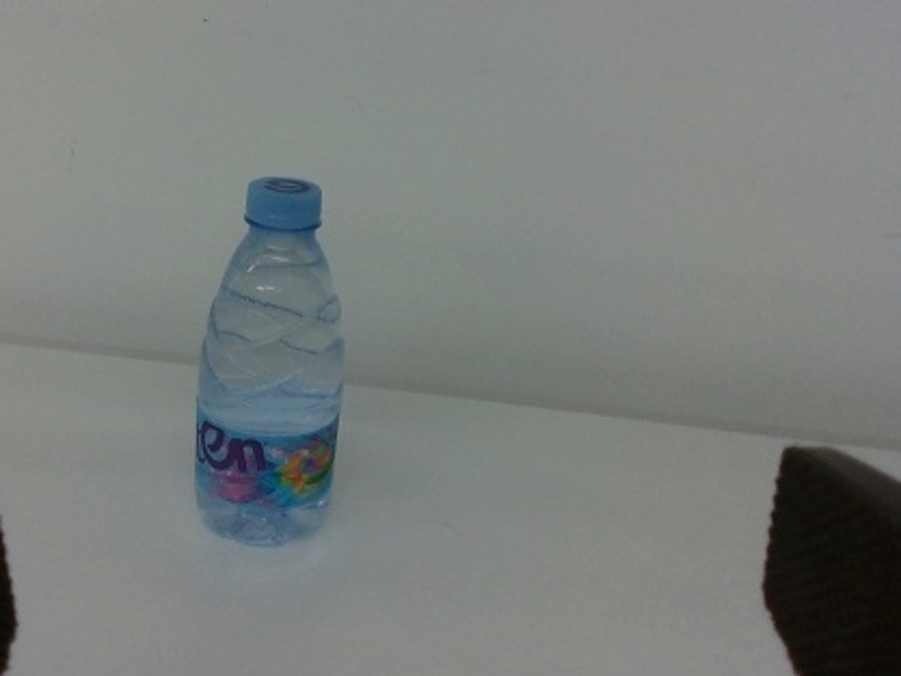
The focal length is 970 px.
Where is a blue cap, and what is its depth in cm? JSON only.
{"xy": [284, 206], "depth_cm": 39.5}
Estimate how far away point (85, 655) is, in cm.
37.6
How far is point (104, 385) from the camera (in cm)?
58.1
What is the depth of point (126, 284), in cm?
65.7
